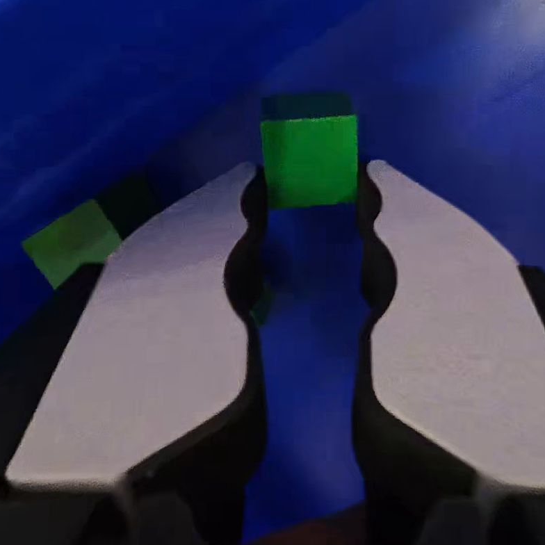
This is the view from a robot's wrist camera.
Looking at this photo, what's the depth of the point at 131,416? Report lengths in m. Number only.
0.073

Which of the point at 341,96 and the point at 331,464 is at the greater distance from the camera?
point at 331,464

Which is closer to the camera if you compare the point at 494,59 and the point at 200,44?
point at 200,44

